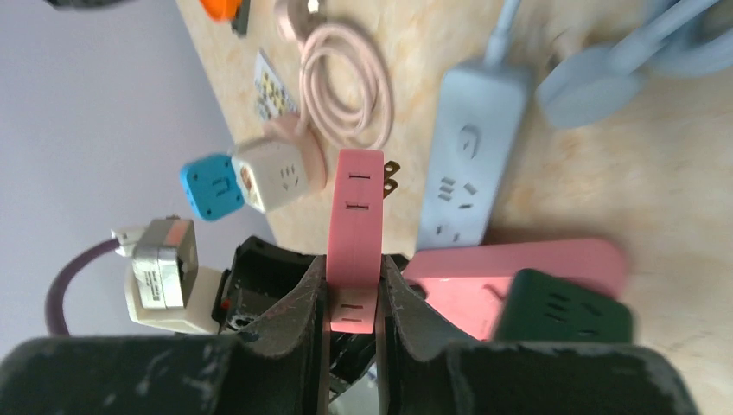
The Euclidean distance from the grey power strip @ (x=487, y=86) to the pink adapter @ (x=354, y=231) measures 0.11 m.
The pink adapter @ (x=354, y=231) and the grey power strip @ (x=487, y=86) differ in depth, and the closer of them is the pink adapter.
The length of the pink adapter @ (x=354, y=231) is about 0.06 m.
